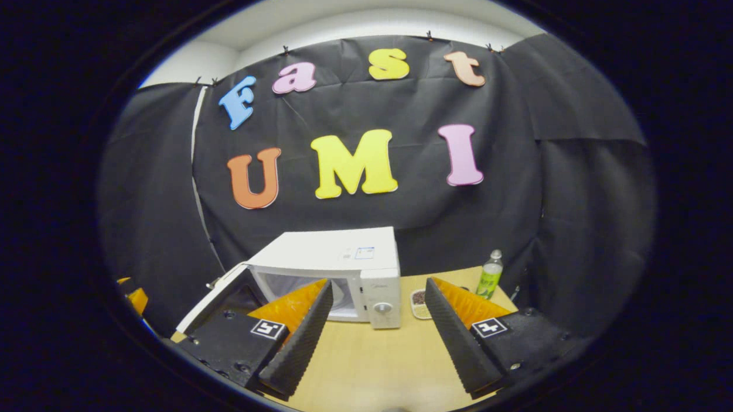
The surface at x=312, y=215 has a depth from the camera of 83 cm.
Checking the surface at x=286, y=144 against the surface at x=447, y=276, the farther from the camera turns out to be the surface at x=286, y=144.
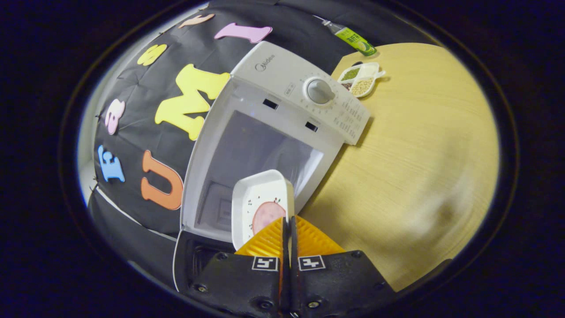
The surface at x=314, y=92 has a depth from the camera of 17 cm.
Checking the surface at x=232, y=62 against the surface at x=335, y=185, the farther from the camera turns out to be the surface at x=232, y=62.
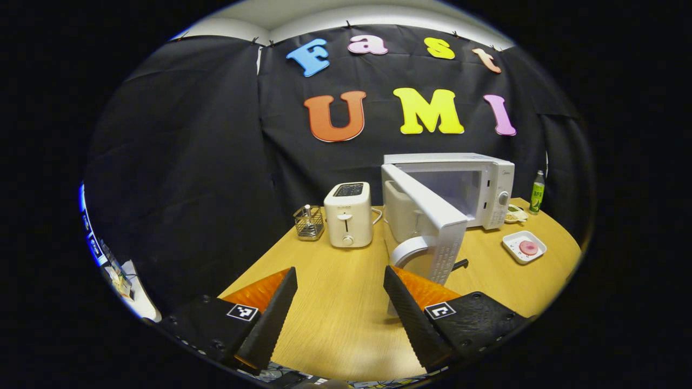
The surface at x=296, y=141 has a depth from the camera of 84 cm.
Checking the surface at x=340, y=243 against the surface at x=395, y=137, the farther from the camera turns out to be the surface at x=395, y=137.
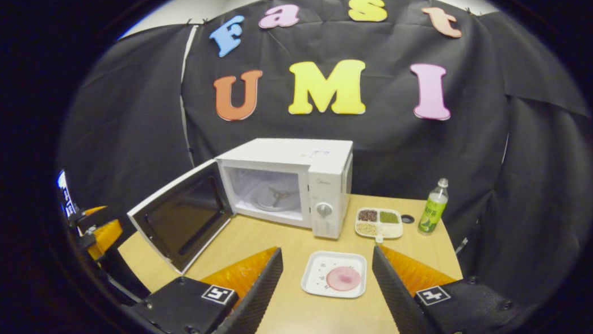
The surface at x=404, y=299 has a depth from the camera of 5 cm.
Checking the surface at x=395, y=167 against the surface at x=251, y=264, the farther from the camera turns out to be the surface at x=395, y=167.
